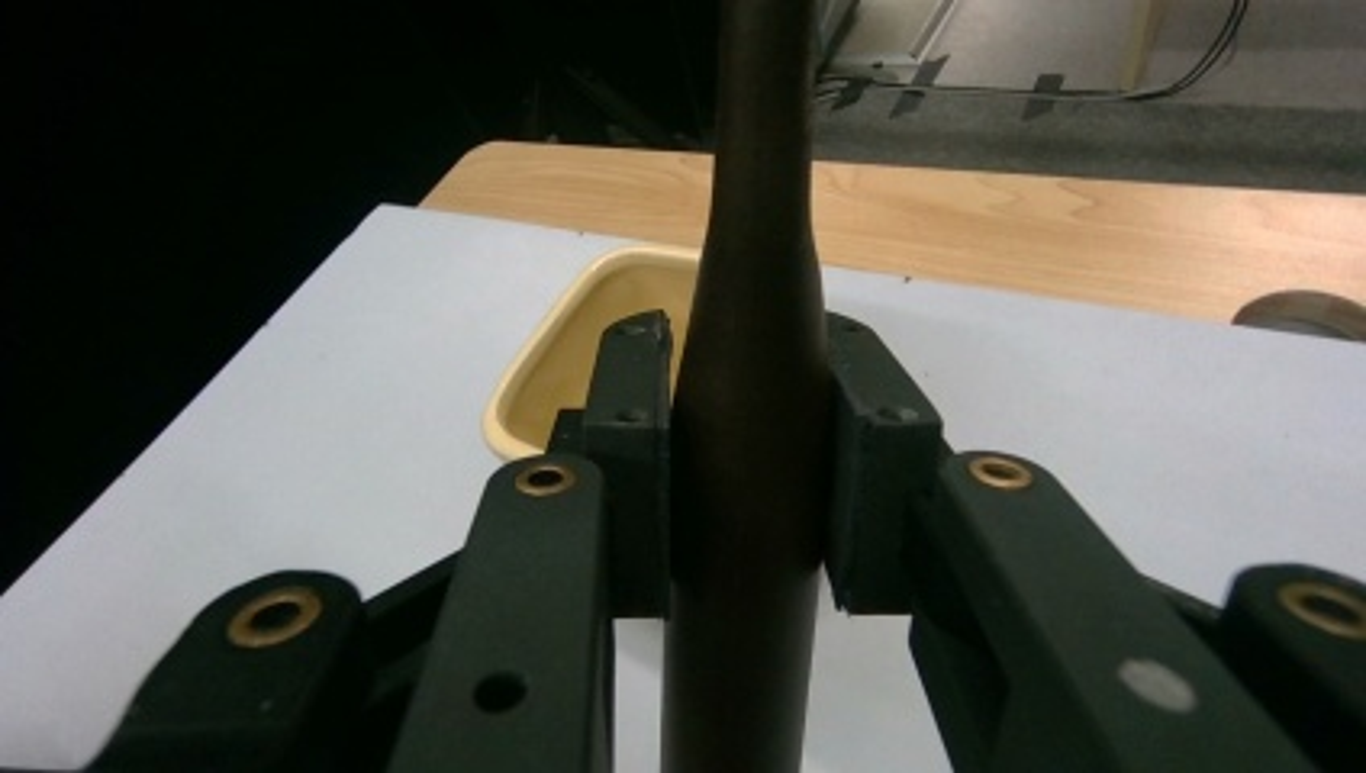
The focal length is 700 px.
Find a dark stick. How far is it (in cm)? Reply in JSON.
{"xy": [752, 404], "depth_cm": 8.2}
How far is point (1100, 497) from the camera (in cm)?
24.4
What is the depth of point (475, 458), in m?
0.345
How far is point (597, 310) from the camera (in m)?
0.232
